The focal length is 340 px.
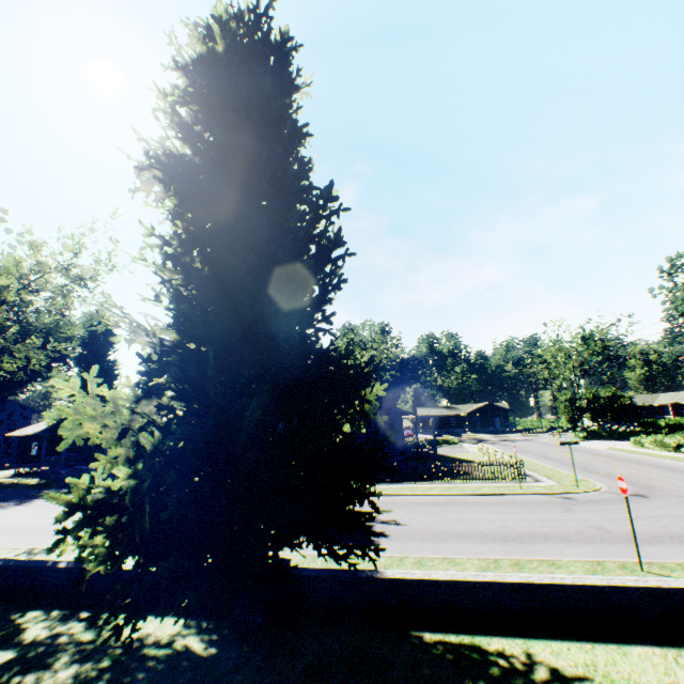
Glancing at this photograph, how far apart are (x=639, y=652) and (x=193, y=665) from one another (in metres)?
8.01

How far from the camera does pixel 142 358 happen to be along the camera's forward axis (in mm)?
7285

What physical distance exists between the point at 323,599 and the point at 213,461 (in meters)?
4.61

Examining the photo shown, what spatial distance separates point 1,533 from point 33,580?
31.3 feet

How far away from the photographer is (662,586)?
674 cm

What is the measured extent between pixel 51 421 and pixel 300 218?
5018cm

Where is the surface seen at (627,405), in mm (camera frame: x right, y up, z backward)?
(39289, -8739, -47000)

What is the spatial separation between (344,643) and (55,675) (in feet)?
17.3

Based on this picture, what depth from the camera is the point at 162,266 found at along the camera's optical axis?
7238 millimetres

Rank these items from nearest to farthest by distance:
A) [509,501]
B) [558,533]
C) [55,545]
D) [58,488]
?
1. [55,545]
2. [558,533]
3. [509,501]
4. [58,488]

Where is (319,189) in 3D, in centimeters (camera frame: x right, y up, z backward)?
(-55, 366, -823)

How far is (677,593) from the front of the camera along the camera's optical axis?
6688 millimetres

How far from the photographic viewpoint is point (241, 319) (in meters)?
7.04

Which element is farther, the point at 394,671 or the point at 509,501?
the point at 509,501

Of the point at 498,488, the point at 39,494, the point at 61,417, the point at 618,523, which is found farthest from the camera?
the point at 61,417

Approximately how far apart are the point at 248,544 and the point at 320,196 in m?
7.23

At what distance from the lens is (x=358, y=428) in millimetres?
8688

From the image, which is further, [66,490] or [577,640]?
[66,490]

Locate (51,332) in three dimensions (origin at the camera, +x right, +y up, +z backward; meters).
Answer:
(-14.40, 0.45, -16.97)

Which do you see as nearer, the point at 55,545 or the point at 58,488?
the point at 55,545

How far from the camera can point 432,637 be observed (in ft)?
22.1

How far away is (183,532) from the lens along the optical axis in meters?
6.11

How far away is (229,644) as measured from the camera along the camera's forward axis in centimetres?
683
